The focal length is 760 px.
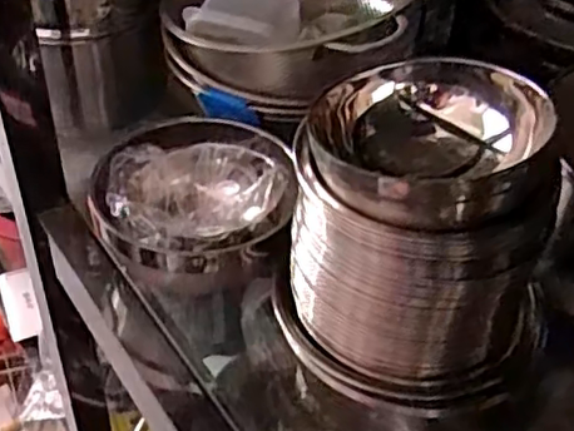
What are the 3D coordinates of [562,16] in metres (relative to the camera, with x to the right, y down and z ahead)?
(0.238, -0.173, 0.681)

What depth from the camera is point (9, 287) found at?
1129 millimetres

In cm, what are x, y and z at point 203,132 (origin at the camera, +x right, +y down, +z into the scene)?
(-6.5, -6.5, 58.7)

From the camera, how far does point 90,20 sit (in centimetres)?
62.4

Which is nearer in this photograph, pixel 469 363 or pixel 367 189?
pixel 367 189

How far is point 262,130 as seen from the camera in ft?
1.924

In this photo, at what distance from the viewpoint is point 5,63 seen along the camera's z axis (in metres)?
0.693

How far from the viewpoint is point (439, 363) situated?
44.1 centimetres

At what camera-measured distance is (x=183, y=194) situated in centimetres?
56.8

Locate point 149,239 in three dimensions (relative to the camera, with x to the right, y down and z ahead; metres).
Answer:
(-0.089, 0.016, 0.489)

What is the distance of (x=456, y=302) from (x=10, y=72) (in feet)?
1.527

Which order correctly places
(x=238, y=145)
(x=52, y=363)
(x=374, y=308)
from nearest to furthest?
(x=374, y=308)
(x=238, y=145)
(x=52, y=363)

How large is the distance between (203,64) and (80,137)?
6.53 inches

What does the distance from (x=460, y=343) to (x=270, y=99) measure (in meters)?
0.247

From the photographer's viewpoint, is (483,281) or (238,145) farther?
(238,145)

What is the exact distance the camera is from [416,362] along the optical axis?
44.2cm

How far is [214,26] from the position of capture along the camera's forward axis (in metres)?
0.577

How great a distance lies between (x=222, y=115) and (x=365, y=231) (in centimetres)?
23.1

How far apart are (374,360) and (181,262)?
14.0 centimetres

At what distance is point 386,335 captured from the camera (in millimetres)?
435

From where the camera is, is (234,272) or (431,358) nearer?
(431,358)

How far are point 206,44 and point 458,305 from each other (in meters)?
0.281

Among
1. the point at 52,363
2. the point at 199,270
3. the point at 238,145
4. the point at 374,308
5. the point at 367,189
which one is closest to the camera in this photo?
the point at 367,189
